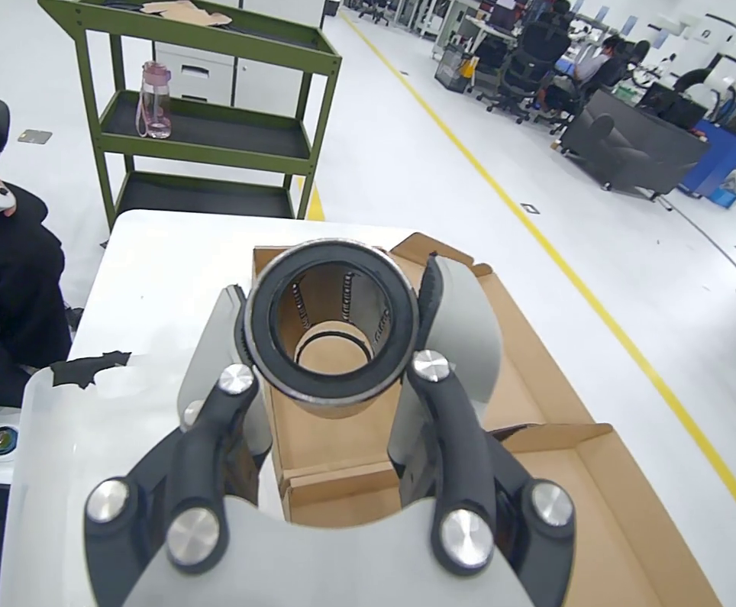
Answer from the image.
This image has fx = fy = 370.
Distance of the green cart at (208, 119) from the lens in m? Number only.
1.20

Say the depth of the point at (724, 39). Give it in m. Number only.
2.23

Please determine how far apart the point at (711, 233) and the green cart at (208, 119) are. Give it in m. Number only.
3.75

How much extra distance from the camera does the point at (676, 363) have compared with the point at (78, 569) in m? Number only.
1.36

